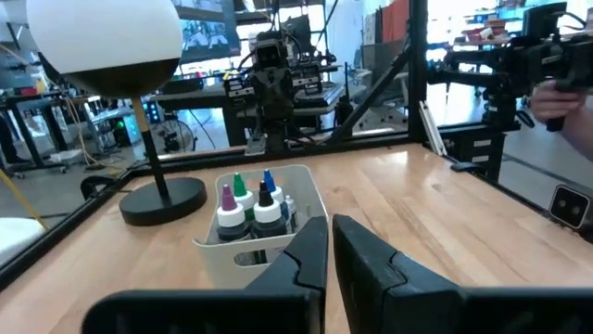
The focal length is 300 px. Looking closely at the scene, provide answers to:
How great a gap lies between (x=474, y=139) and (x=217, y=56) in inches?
48.90

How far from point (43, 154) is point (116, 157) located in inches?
40.39

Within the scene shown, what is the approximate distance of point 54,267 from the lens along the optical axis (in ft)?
1.37

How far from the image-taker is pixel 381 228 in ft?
1.41

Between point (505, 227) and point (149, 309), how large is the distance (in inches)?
18.56

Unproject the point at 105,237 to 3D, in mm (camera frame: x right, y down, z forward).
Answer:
(-312, 110, 480)

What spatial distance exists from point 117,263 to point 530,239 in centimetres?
54.4

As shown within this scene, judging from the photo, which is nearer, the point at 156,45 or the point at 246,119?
the point at 156,45

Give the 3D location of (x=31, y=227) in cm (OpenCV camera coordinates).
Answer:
(-95.7, 20.6, 106.2)

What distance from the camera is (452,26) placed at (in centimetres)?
375.3

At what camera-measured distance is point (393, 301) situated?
5.6 cm

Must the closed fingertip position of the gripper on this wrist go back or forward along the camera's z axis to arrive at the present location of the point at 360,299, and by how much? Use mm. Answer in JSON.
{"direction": "back", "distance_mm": 34}

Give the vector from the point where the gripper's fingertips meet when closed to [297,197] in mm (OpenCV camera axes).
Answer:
(-12, 20, 328)

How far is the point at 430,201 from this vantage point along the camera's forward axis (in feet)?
1.60

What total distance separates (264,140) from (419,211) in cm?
49.9

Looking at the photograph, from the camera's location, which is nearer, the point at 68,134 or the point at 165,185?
the point at 165,185

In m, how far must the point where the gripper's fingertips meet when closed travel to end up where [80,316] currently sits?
0.36

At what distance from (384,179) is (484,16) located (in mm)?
4199

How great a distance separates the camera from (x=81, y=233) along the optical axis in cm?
50.1

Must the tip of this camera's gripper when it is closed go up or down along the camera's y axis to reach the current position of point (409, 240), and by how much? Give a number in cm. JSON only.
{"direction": "down", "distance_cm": 7.5}

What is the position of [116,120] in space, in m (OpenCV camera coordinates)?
(-2.611, -0.711, 4.261)

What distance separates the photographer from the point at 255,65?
1.889 feet

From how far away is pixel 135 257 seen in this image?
421mm

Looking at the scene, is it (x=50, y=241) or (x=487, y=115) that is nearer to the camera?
(x=50, y=241)

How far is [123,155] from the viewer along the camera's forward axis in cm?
376.4

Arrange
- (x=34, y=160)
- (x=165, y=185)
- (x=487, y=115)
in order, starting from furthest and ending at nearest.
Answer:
(x=34, y=160) → (x=487, y=115) → (x=165, y=185)

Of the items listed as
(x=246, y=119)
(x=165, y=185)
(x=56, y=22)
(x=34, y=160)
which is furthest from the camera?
(x=34, y=160)
